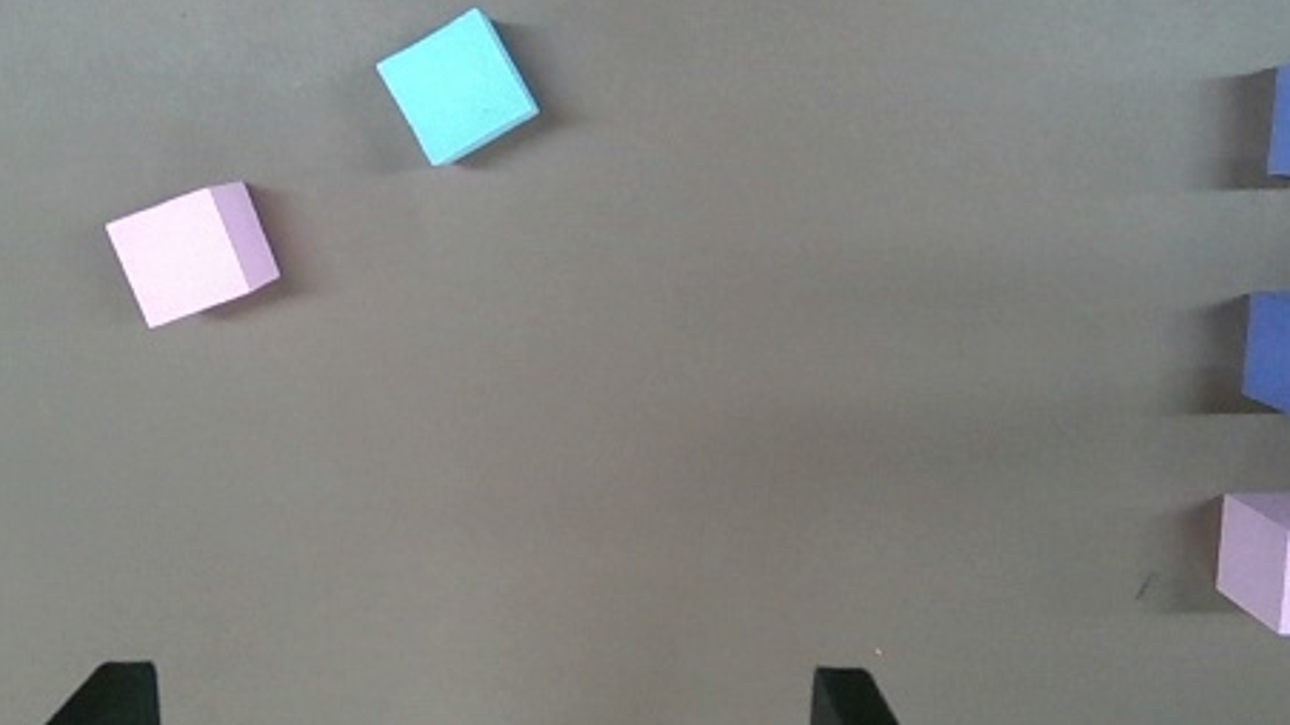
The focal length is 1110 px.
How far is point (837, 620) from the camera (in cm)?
66.9
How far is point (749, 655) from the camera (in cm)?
67.4
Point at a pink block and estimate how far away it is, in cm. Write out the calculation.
Position in the image: (192, 252)
Edges: (128, 277), (261, 226)
Apparent size = sqrt((261 - 128)^2 + (277 - 226)^2) = 142 px
Real size: about 7.7 cm
Depth = focal length * real size / apparent size = 1110 * 7.7 / 142 = 60.2 cm
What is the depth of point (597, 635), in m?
0.676
